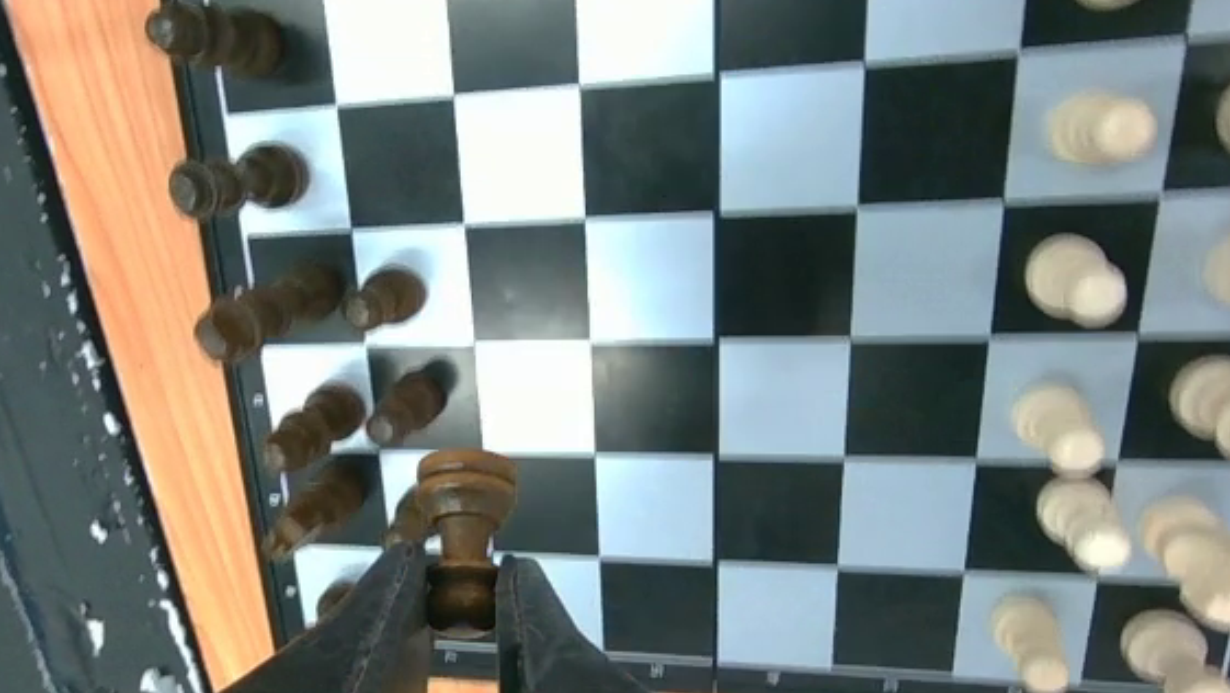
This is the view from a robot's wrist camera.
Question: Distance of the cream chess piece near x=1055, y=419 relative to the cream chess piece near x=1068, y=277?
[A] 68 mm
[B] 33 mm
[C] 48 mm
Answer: [B]

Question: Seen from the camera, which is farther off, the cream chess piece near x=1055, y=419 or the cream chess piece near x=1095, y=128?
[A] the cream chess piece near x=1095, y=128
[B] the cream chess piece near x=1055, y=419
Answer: [B]

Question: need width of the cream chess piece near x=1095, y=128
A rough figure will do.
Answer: 15 mm

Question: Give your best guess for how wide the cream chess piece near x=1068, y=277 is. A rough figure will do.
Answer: 17 mm

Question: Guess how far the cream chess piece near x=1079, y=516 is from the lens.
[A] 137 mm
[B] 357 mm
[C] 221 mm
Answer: [C]

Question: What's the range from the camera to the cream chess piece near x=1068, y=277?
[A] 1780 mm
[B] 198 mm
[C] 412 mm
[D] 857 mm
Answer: [B]

